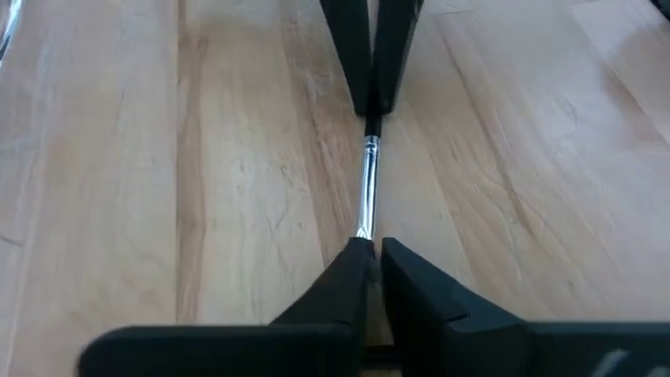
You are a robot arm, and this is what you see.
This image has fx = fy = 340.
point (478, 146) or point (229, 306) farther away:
Point (478, 146)
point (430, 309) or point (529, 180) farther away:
Point (529, 180)
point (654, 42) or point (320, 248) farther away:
Point (654, 42)
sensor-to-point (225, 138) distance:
12.6 centimetres
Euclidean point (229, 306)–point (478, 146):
10.3 centimetres
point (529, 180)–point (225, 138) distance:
11.1 centimetres
